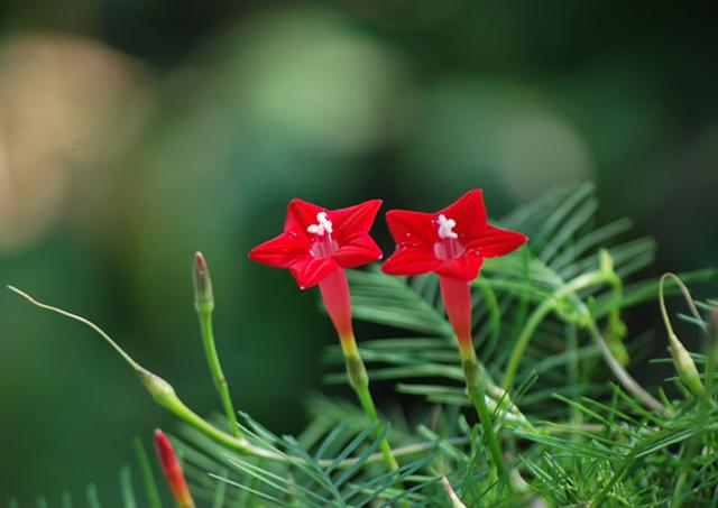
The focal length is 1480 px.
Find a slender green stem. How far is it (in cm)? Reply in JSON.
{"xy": [585, 324], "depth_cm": 26.3}
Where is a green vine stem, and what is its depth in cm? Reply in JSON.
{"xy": [206, 427], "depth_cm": 21.6}
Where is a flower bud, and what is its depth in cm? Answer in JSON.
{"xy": [688, 370], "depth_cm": 20.6}
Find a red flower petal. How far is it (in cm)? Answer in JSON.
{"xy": [281, 250], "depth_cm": 22.8}
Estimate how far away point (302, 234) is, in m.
0.234
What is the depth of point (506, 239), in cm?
21.9
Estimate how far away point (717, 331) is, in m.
0.181
